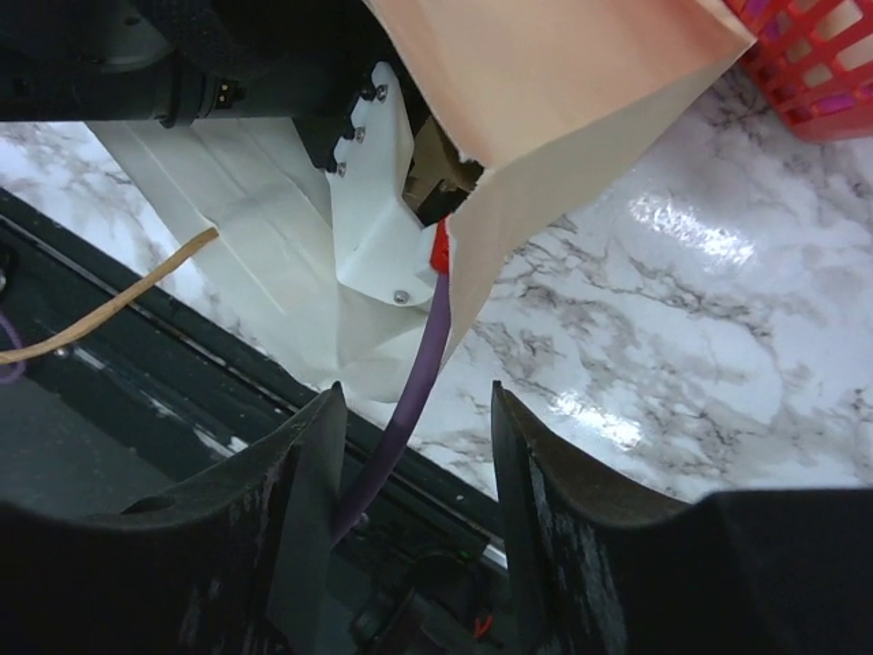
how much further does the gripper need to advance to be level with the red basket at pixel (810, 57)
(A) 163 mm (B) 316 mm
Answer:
A
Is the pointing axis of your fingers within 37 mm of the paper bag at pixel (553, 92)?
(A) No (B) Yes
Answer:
A
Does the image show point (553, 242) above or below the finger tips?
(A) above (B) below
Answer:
A
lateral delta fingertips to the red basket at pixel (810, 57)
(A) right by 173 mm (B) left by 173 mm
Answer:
A
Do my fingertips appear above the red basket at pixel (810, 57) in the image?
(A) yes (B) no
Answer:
B
